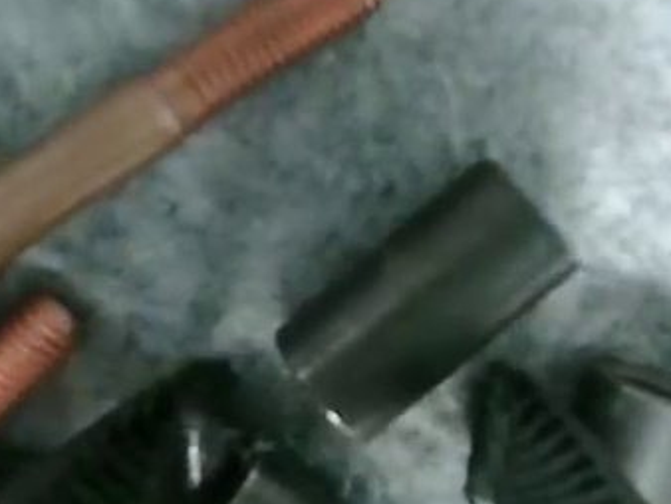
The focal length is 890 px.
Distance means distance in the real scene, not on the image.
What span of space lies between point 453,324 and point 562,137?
2.6 cm

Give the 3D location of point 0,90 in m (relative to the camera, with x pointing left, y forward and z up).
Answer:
(0.037, 0.097, 0.018)

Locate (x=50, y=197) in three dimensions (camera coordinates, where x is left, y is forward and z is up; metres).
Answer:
(0.031, 0.094, 0.006)

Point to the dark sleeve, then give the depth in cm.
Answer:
[431,294], 10.3 cm

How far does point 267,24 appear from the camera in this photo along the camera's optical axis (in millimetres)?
94

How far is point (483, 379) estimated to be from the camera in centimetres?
12.1

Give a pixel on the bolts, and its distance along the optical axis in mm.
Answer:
(84,157), 94 mm

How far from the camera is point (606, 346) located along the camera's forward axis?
11.9cm

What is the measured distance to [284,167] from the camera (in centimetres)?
10.5

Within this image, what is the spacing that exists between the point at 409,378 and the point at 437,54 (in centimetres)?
3.8

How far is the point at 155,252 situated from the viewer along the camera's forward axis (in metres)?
0.107

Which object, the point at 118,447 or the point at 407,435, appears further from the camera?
the point at 407,435

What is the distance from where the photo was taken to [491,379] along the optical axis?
12.0 centimetres

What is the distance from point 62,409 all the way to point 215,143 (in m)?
0.041

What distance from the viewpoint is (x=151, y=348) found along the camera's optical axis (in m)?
0.112

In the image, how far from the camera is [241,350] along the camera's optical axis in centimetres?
11.4

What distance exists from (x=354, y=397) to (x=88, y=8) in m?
0.053
